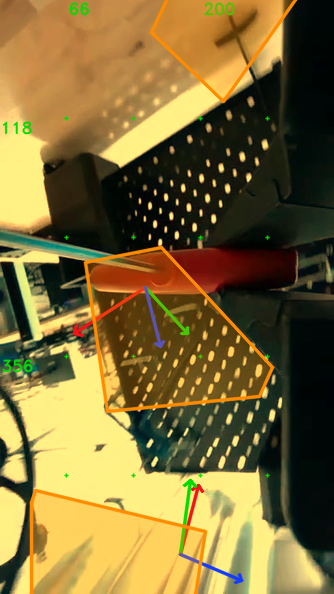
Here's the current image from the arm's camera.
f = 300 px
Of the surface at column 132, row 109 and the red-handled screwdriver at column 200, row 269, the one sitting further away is the surface at column 132, row 109.
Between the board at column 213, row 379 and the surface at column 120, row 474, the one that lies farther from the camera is the surface at column 120, row 474.
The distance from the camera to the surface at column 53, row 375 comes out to 3.39 metres.
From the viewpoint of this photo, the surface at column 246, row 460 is 0.34 metres away.
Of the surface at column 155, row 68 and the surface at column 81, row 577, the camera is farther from the surface at column 81, row 577.
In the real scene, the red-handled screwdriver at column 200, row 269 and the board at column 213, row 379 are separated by 0.29 metres, point to point.
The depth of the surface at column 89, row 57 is 0.25 metres.
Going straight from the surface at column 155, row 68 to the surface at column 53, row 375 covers 3.55 metres.
